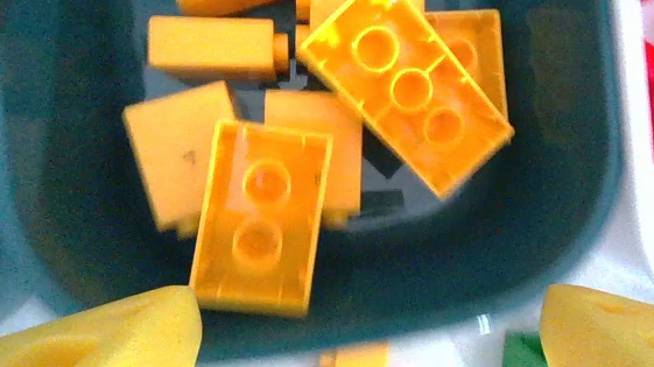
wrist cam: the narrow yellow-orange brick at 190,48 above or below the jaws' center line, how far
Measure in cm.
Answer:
up 3.5cm
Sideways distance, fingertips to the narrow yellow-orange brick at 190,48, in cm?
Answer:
left 5.5cm
